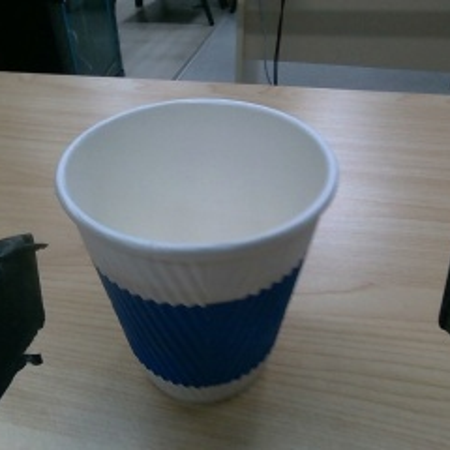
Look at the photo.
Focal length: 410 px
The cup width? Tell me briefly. Best guess: 7.0 cm.
